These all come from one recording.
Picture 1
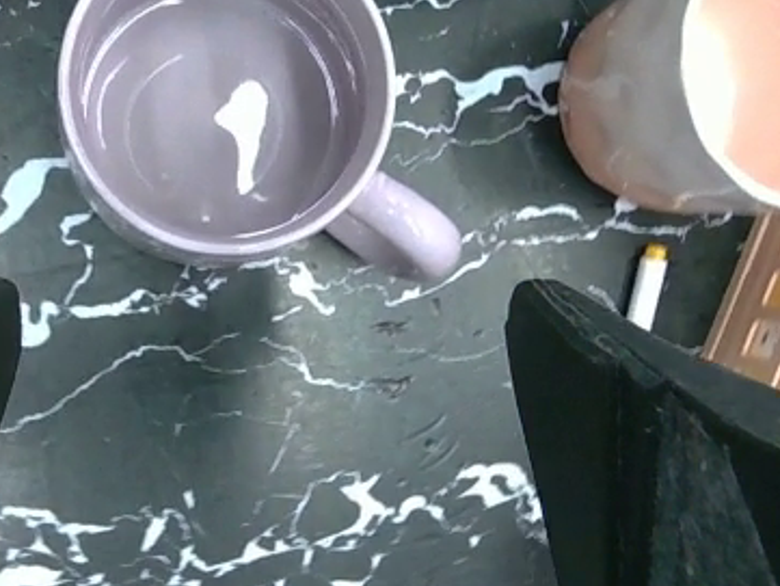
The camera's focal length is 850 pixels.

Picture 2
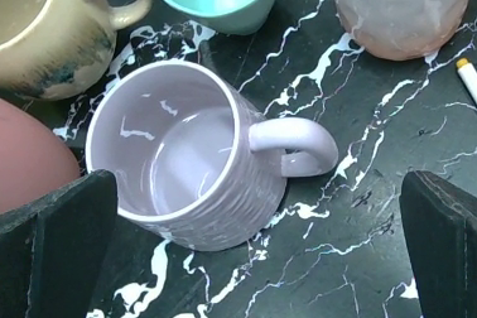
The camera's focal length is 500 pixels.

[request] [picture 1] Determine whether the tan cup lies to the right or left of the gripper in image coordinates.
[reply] right
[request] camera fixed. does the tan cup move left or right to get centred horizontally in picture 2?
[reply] right
